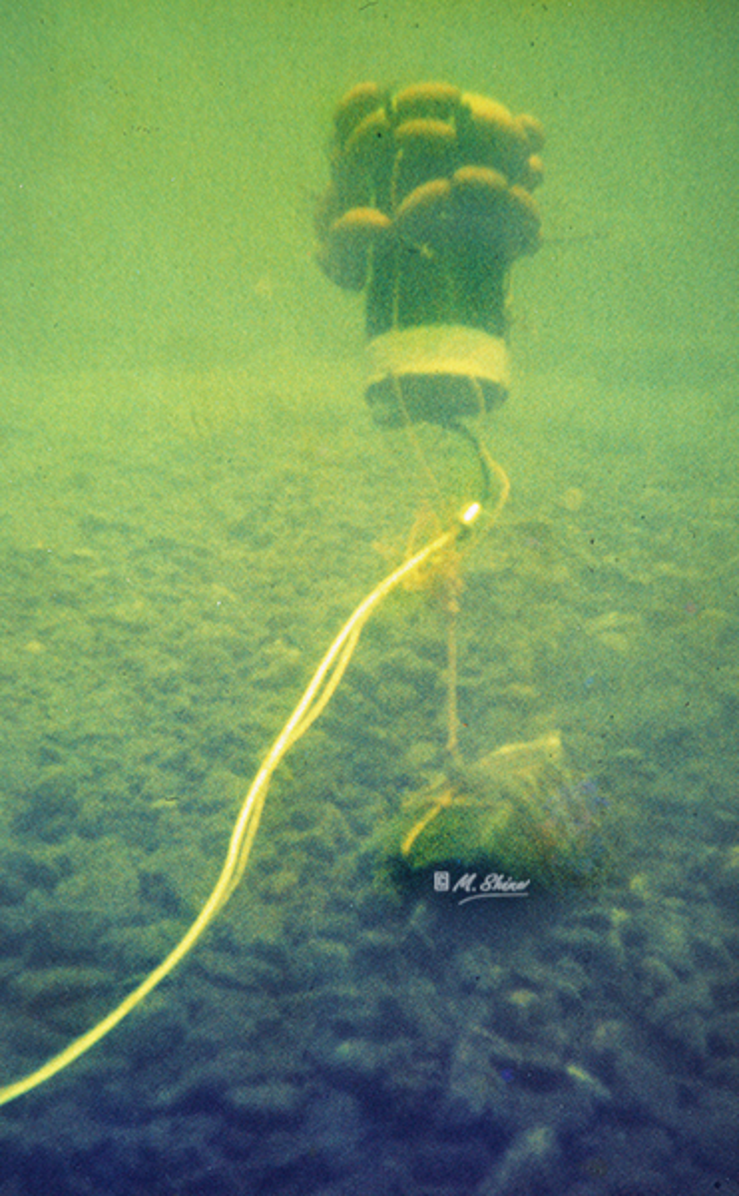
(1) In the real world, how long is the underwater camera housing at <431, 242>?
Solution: Roughly 60.0 centimeters.
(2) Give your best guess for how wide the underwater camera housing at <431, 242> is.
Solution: I'd put it at 39.3 centimeters.
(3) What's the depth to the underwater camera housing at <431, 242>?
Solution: Its depth is about 114.0 centimeters.
